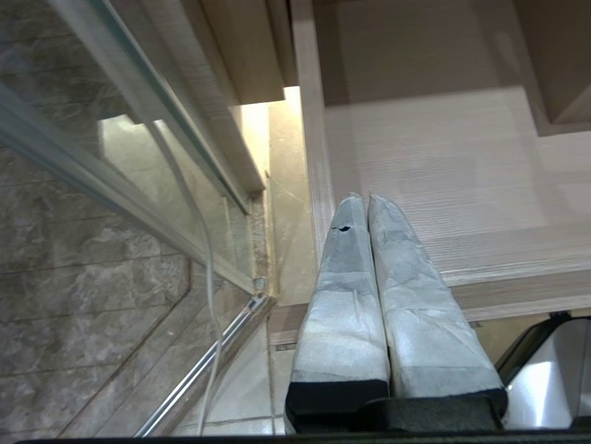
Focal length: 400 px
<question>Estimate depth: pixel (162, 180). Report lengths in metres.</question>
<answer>0.322 metres</answer>
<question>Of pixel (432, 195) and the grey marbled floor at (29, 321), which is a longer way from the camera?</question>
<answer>the grey marbled floor at (29, 321)</answer>
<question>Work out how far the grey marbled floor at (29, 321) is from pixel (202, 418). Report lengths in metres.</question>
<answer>0.308 metres</answer>
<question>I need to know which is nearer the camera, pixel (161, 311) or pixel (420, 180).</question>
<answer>pixel (420, 180)</answer>
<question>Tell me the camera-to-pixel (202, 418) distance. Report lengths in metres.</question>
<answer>0.582 metres</answer>
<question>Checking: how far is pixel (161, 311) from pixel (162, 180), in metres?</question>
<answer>0.360 metres</answer>
